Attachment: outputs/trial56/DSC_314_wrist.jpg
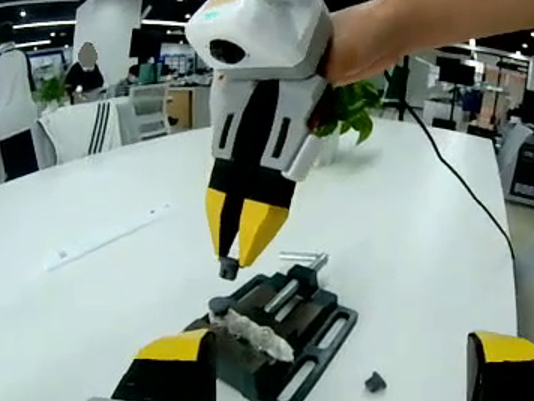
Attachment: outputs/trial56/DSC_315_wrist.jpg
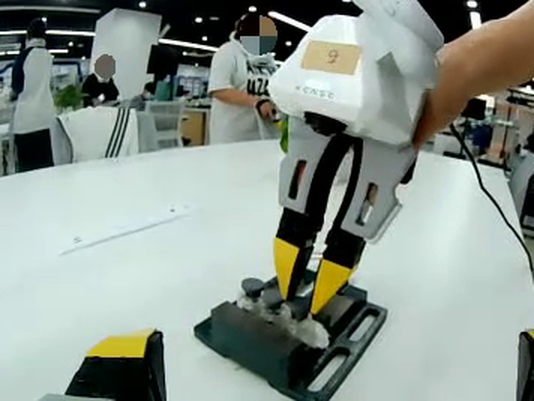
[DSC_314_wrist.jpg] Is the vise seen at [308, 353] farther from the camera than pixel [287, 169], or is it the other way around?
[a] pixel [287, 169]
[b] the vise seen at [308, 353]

b

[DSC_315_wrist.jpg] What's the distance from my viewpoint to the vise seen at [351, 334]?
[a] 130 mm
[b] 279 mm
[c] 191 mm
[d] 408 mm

b

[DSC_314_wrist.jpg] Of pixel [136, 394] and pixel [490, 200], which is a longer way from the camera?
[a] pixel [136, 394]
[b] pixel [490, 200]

b

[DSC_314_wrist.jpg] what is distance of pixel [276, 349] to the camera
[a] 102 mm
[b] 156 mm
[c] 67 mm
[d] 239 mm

d

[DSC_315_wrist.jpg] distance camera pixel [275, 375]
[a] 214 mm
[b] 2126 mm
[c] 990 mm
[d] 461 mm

a

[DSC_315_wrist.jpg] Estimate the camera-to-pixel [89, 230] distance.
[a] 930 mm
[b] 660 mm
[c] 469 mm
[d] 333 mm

c

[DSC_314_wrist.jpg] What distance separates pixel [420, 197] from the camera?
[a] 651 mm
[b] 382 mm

a

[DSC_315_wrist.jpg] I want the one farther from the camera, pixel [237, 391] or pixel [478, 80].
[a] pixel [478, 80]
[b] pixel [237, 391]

b

